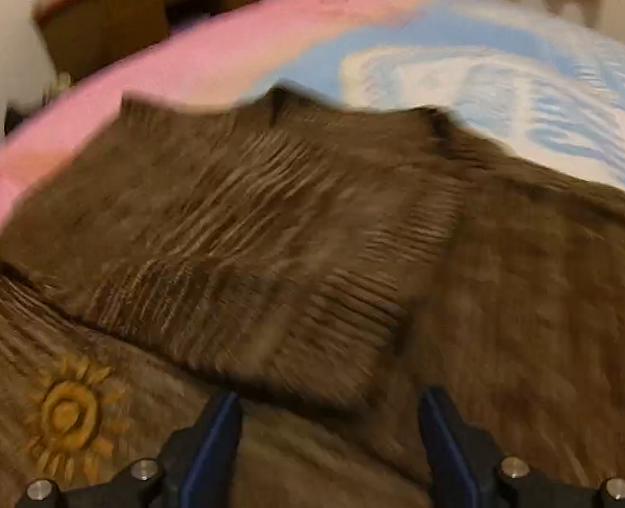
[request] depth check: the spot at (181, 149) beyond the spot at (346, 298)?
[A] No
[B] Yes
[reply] [B]
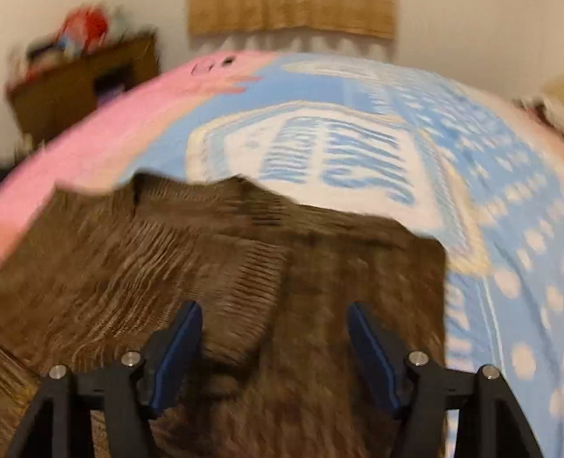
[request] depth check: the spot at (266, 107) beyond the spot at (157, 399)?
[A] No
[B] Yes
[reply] [B]
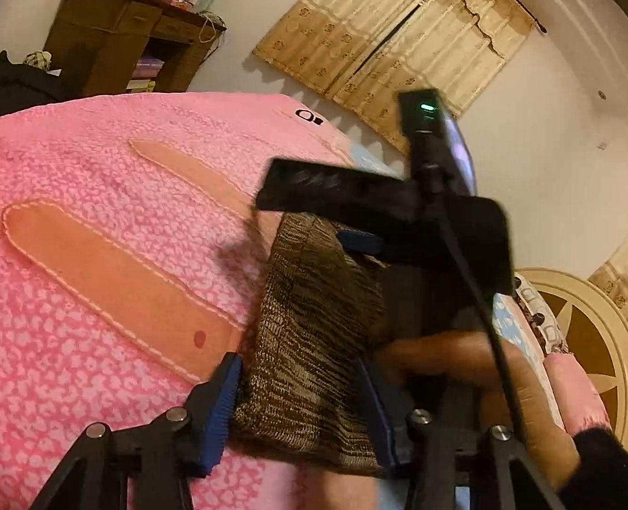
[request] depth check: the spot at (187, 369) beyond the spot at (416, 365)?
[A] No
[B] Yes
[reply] [A]
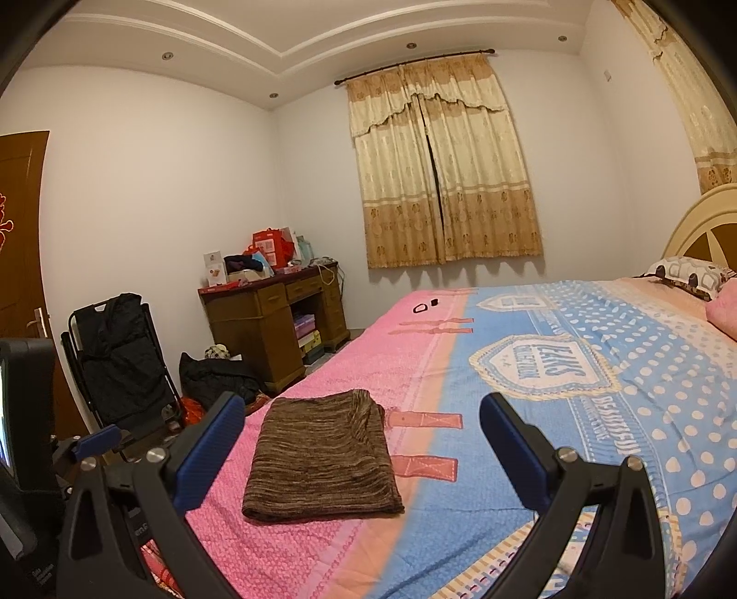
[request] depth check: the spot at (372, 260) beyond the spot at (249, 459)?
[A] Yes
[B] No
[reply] [A]
